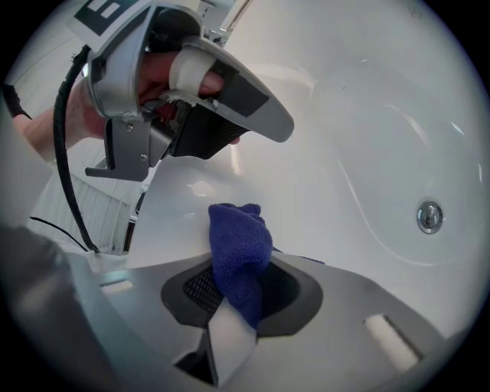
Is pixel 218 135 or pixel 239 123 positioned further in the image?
pixel 218 135

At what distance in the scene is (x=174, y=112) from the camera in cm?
8.2

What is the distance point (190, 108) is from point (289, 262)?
0.15 meters

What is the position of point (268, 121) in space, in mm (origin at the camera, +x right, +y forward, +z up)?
(19, 83, 60)

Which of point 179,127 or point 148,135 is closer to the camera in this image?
point 148,135

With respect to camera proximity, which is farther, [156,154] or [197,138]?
[197,138]

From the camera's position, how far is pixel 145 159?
7.2 centimetres

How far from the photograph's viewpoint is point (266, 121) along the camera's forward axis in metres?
0.08

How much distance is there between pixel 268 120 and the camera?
0.08 metres

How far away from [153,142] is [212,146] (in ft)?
0.21

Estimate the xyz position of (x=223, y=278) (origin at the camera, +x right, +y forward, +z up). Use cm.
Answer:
(-1.4, 6.9, -5.7)

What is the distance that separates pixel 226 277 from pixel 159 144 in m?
0.11

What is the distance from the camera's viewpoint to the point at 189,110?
0.08m

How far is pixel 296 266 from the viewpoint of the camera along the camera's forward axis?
7.1 centimetres

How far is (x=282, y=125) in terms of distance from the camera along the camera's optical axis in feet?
0.30

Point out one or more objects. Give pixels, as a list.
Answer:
- nubbly blue cloth (239, 245)

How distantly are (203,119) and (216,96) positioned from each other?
0.124 feet

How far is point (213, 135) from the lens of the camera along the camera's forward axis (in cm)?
11.3
